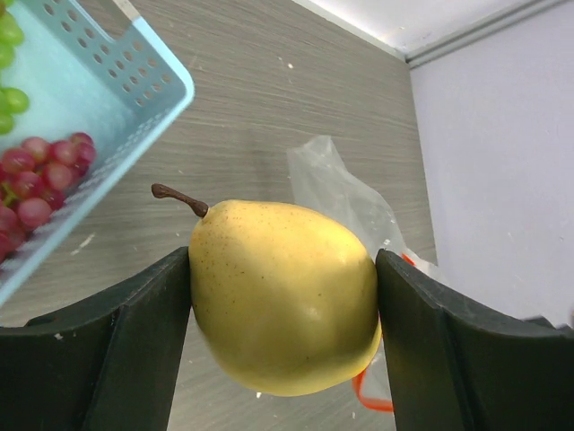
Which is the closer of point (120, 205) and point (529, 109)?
point (120, 205)

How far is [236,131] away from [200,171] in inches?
2.87

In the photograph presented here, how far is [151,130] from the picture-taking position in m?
0.256

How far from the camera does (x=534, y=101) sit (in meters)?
0.662

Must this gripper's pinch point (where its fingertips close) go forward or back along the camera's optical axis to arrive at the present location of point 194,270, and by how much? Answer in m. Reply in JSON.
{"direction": "back", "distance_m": 0.021}

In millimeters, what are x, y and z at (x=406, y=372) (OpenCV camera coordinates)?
(36, 46, 104)

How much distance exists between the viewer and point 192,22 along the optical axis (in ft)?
1.264

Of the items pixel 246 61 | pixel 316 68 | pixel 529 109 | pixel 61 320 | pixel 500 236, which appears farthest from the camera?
pixel 500 236

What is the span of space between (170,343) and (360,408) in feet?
1.571

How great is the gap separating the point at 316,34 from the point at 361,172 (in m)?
0.228

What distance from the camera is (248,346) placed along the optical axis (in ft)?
0.360

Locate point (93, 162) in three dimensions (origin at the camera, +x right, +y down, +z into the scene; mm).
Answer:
(-160, -45, 288)

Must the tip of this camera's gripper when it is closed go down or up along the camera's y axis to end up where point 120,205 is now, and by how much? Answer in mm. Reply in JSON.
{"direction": "up", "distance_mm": 27}

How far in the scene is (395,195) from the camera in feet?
2.157

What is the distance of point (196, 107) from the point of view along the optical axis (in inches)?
14.80

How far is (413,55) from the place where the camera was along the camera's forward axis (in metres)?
0.799

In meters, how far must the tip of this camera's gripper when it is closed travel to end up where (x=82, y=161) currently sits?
0.192

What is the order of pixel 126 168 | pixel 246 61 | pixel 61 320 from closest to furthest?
pixel 61 320 → pixel 126 168 → pixel 246 61

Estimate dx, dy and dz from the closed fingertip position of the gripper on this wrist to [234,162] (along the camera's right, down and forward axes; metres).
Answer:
(-0.058, -0.079, 0.253)

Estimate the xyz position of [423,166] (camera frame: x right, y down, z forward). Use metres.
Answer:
(0.296, -0.109, 0.762)

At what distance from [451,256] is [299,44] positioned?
1.863 feet

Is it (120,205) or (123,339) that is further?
(120,205)

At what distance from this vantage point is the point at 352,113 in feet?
1.936

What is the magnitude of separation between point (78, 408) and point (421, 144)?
805mm

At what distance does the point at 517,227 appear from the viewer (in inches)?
27.54

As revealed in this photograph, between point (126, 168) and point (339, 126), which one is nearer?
point (126, 168)

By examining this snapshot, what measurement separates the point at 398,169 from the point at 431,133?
193 millimetres
